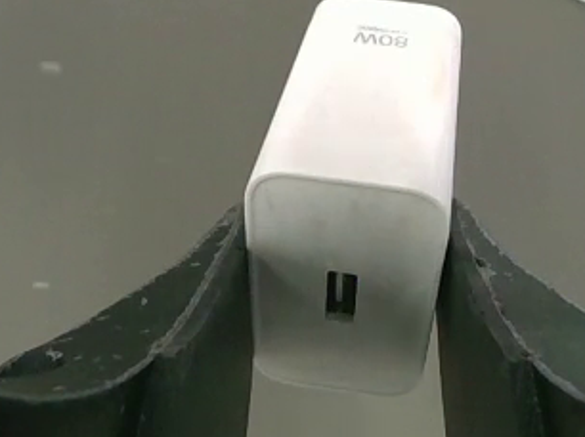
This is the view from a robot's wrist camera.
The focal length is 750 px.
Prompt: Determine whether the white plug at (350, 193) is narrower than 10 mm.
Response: no

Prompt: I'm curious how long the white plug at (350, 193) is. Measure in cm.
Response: 7.0 cm

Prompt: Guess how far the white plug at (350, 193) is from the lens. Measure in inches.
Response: 4.4 in

